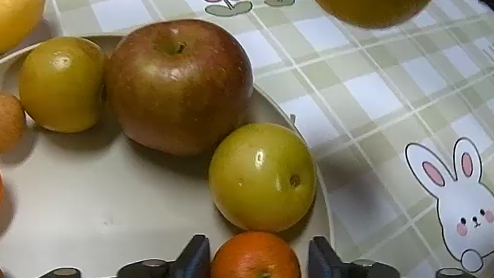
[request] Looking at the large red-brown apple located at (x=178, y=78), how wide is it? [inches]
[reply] 2.5 in
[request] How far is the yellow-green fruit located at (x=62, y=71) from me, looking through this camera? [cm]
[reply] 16.0 cm
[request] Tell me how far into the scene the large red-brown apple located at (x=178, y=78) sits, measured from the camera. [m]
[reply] 0.155 m
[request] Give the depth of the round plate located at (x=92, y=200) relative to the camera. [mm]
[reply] 175 mm
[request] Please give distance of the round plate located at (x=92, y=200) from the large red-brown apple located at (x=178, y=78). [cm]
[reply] 7.2 cm
